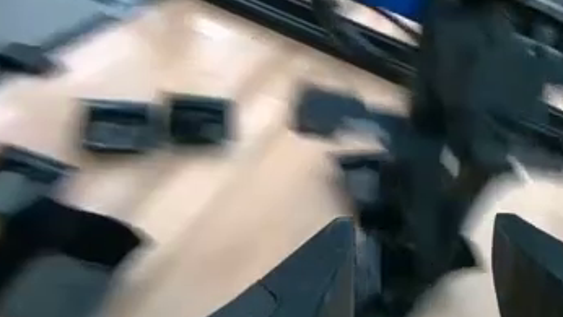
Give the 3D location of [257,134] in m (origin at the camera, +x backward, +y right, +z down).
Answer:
(-0.529, -0.021, -0.024)

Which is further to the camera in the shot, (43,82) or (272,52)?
(272,52)

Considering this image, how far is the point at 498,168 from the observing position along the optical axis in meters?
0.263

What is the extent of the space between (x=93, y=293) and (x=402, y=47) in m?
0.481

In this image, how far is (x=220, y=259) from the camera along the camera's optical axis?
16.32 inches

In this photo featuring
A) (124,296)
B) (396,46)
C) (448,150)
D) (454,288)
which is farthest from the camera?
(396,46)

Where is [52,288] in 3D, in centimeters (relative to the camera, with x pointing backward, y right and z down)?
(-37.4, -14.7, 8.5)

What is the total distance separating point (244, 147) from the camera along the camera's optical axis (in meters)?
0.512

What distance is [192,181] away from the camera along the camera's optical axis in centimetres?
47.0

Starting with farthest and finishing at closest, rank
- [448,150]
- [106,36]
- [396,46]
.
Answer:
[396,46]
[106,36]
[448,150]

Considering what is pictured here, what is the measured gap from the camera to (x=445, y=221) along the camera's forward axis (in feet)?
0.920

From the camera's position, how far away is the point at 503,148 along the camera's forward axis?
0.259 m

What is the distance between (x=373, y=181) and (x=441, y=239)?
0.701 feet

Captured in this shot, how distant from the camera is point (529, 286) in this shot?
0.080 m

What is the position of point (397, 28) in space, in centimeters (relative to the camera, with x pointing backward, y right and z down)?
(-74.2, 16.9, -18.9)

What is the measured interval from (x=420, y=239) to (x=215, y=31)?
0.450m

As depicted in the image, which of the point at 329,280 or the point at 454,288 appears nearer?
the point at 329,280

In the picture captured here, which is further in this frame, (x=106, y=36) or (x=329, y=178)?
(x=106, y=36)

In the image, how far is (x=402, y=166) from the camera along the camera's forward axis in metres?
0.273

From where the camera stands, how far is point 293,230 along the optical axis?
44.7cm

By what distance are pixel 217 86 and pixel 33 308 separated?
286 mm

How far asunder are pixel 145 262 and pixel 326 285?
0.350 m

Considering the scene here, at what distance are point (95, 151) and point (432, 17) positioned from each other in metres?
0.315
